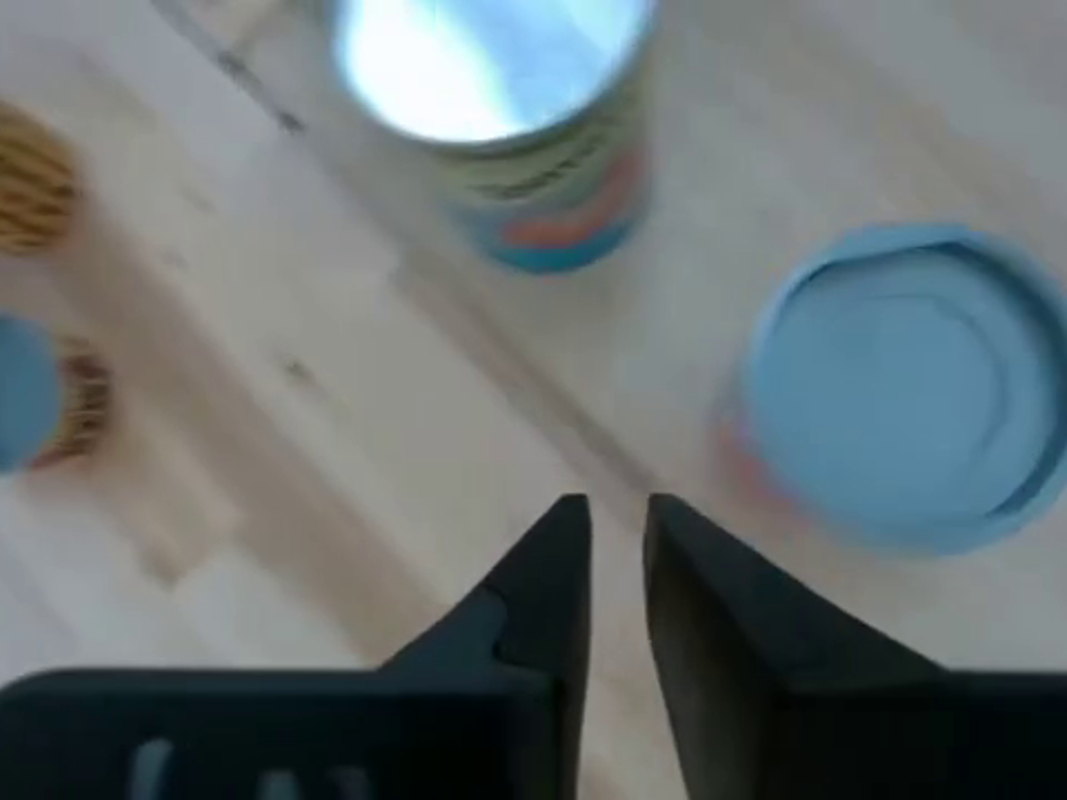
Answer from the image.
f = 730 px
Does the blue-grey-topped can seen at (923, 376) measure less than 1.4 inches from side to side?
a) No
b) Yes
a
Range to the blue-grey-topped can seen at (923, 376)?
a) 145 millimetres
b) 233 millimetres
a
